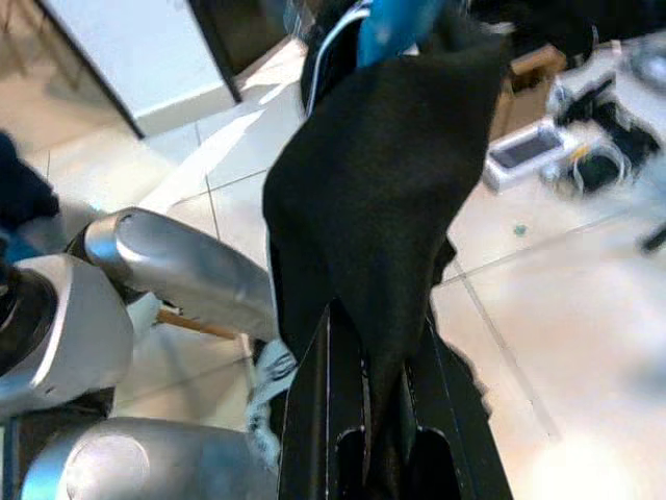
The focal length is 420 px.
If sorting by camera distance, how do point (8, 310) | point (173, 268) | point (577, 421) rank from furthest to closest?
point (577, 421) > point (173, 268) > point (8, 310)

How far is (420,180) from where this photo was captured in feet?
0.282

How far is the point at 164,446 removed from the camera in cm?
30.5

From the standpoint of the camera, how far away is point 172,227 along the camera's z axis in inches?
16.17

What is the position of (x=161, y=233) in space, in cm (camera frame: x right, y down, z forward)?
(-16.4, -1.0, 39.7)

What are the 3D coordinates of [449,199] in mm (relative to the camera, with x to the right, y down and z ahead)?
(24, -9, 88)

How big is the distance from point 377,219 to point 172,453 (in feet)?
0.993

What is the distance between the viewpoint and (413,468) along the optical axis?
0.218 feet

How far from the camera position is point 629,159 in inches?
39.01

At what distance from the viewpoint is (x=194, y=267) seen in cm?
41.4

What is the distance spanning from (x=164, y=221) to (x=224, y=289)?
0.096m

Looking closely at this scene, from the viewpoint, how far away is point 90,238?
374 mm

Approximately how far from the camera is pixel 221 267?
0.447 meters

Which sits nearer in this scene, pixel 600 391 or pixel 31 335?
pixel 31 335

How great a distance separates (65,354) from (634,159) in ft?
3.872

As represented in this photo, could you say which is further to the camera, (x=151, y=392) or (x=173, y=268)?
(x=151, y=392)

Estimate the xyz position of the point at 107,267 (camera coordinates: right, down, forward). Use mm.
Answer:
(-202, 20, 372)

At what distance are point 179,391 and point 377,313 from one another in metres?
0.999

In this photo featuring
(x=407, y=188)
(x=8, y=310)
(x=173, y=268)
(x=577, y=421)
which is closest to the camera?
(x=407, y=188)

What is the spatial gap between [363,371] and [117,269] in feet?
1.187

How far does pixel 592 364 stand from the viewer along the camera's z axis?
843 mm

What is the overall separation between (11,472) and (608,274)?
1039 millimetres

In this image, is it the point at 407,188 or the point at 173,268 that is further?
the point at 173,268
